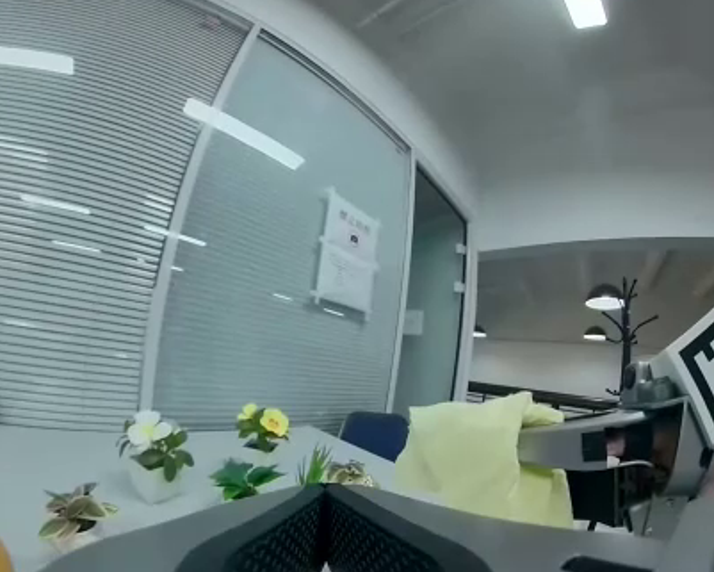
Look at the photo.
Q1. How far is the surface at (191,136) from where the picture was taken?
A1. approximately 76.0 centimeters

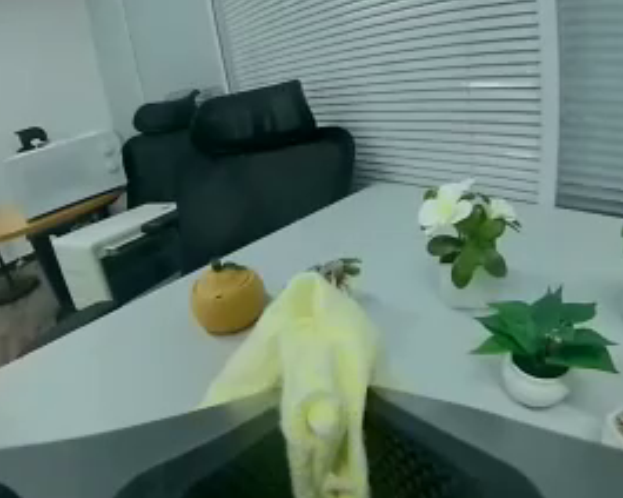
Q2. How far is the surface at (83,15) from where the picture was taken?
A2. approximately 237.1 centimeters

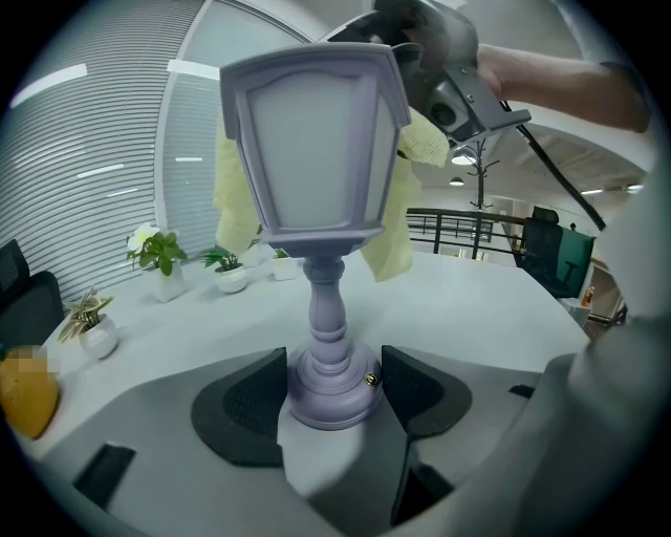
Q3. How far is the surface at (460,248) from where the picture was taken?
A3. approximately 324.7 centimeters

